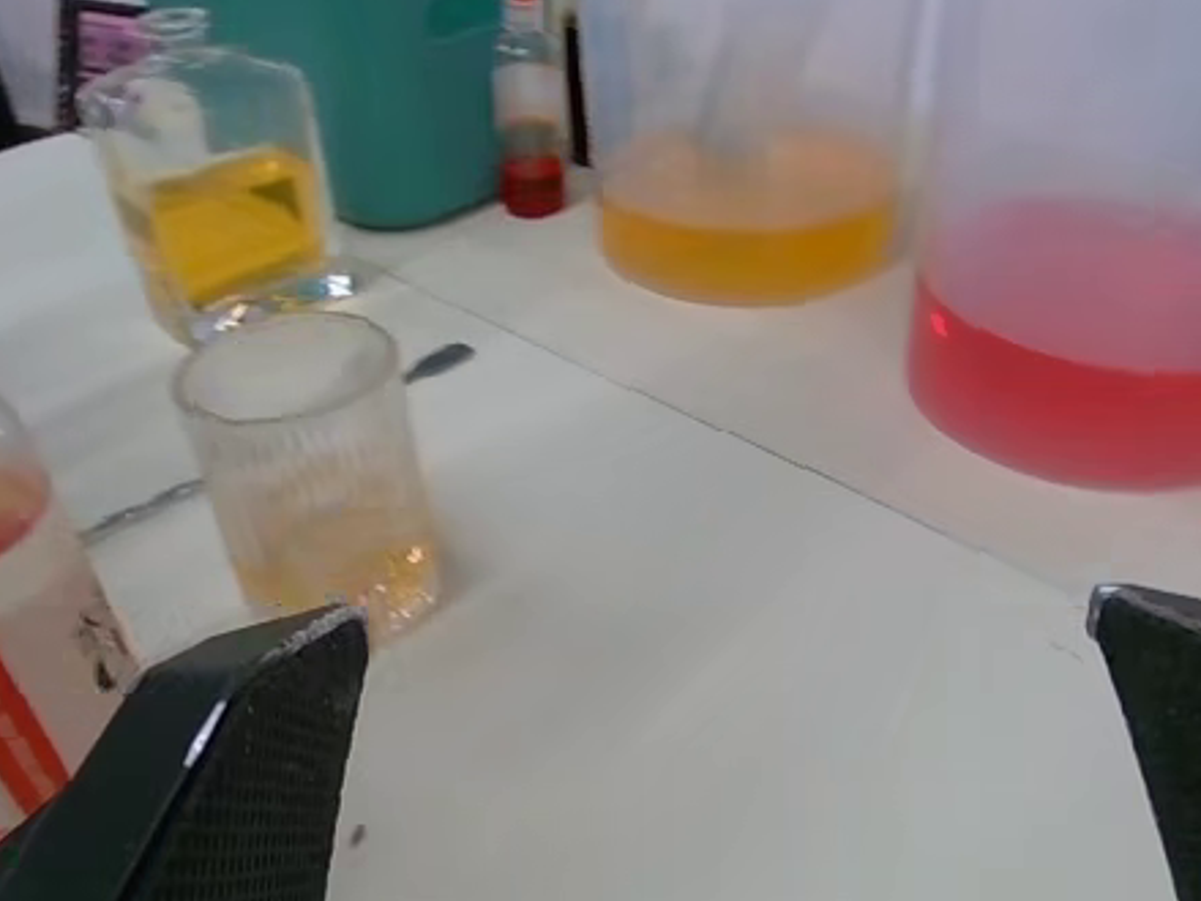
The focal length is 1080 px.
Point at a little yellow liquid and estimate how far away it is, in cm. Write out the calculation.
Pixel: (227, 227)
Edges: (136, 264), (318, 198)
Apparent size = √((318 - 136)² + (264 - 198)²) = 194 px
Real size ≈ 9.2 cm
Distance from the camera = focal length · real size / apparent size = 1080 · 9.2 / 194 = 51.2 cm
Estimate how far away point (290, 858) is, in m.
0.080
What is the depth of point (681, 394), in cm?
48.8
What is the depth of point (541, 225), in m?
0.639
